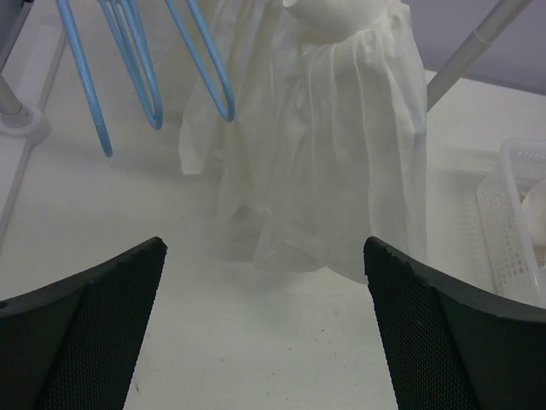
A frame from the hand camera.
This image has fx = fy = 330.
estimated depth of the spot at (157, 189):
18.2 in.
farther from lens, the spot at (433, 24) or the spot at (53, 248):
The spot at (433, 24).
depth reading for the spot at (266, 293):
17.4 in.
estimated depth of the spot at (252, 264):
17.8 in.
